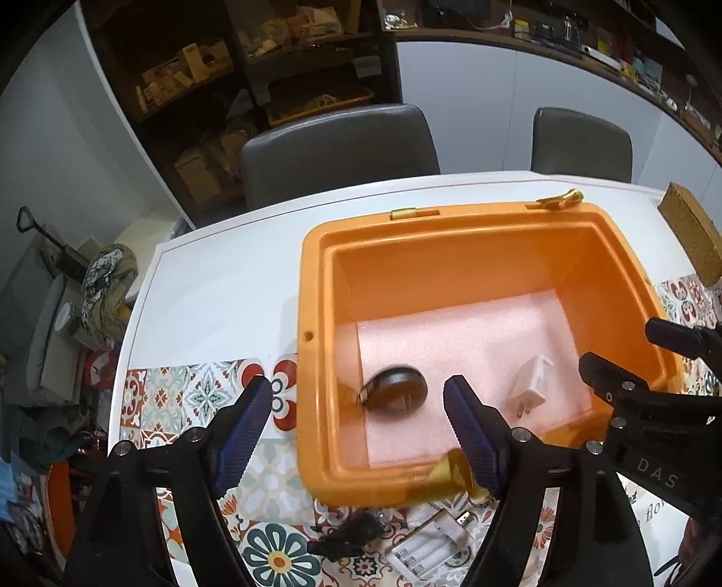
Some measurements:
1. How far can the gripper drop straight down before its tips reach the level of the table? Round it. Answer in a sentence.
I'd estimate 16 cm.
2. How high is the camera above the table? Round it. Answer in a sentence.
The camera is at 29 cm.
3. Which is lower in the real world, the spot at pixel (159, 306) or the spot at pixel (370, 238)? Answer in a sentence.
The spot at pixel (159, 306) is lower.
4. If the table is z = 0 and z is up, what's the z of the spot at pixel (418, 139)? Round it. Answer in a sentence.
Its height is 5 cm.
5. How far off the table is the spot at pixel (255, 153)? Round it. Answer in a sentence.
Its height is 9 cm.
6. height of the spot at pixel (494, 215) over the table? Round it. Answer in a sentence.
It's 14 cm up.
